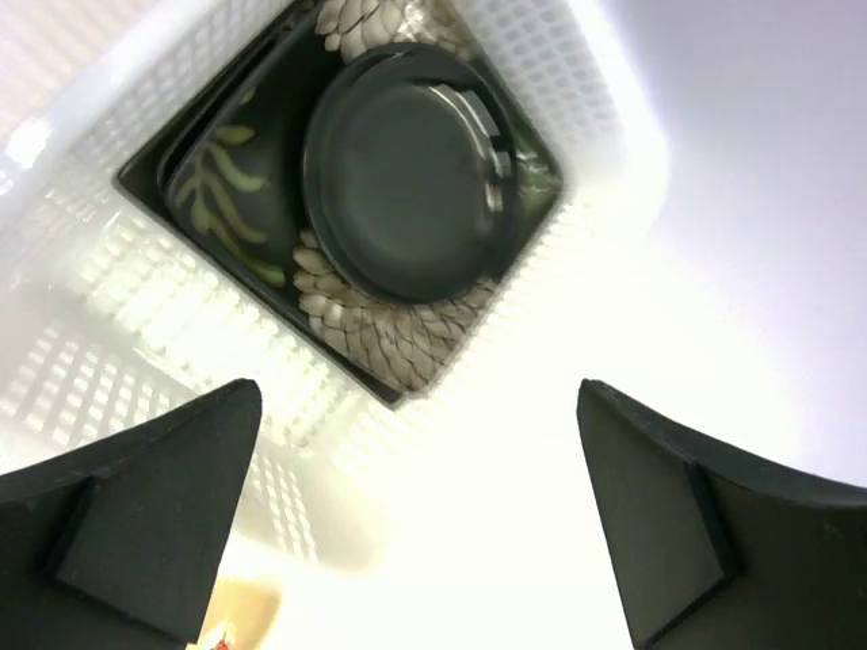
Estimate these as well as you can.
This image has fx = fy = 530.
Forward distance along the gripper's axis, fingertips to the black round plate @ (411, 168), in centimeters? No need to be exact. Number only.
19
